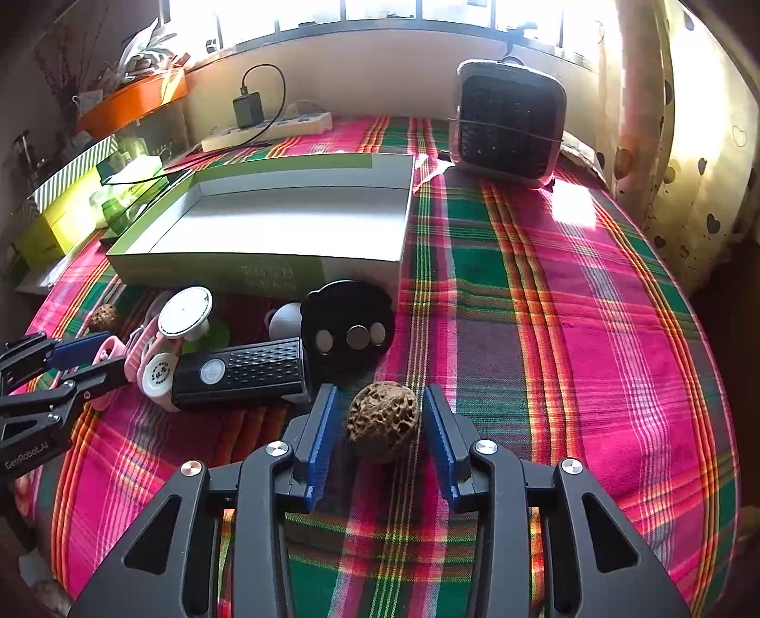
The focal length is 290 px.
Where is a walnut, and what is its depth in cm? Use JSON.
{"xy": [382, 420], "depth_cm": 10.1}
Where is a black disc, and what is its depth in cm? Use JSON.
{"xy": [349, 327], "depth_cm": 13.2}
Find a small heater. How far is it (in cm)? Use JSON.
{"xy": [508, 124], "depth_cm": 21.3}
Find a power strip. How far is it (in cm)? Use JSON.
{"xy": [274, 131], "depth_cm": 40.1}
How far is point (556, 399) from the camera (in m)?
0.123
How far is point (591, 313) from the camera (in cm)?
15.7
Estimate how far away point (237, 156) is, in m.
0.371
